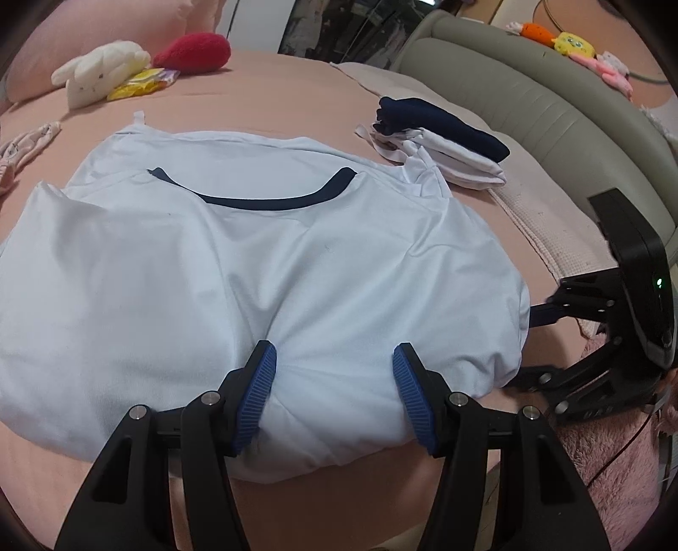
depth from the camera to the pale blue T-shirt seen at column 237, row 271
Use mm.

117 millimeters

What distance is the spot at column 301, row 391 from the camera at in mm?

97 millimeters

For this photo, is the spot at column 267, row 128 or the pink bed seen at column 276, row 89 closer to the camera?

the spot at column 267, row 128

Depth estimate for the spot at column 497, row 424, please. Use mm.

60 millimeters

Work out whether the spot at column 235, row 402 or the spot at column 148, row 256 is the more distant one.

the spot at column 148, row 256

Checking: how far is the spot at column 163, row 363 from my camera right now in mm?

83 millimeters

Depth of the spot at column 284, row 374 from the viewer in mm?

102 millimeters

